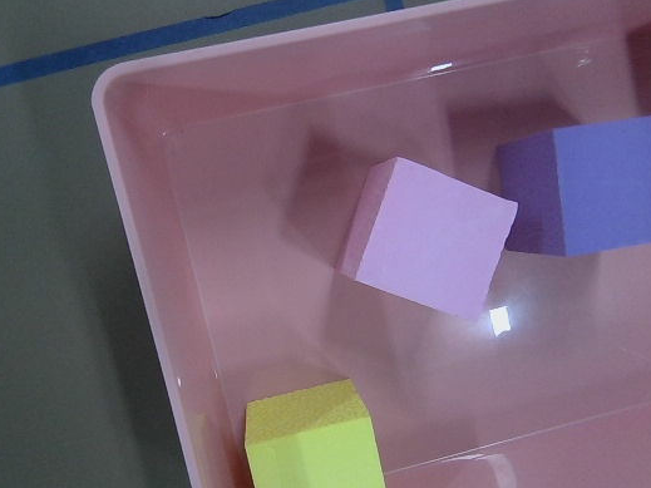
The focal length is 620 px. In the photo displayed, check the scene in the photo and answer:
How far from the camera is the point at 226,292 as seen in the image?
0.341 meters

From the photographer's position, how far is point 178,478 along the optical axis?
0.353 m

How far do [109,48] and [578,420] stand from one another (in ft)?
1.124

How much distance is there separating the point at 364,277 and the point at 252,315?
86 millimetres

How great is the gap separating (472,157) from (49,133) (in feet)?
0.765

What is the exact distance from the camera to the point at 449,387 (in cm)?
35.2

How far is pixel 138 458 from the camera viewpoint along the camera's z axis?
1.155 ft

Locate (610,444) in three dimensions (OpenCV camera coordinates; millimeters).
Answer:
(159, 112, 330)

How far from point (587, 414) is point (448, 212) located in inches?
6.74

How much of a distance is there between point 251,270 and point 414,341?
0.101 meters

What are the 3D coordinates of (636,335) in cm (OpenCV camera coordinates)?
(18.8, 5.5, 35.8)

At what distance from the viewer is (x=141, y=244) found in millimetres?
229

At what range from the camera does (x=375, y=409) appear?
0.350 metres

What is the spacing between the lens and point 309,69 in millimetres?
278

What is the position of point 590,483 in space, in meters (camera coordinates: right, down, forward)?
(0.134, 0.122, 0.300)

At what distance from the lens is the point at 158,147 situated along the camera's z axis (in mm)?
331

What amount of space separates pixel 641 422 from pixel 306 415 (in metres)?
0.201

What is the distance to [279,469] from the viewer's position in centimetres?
27.2
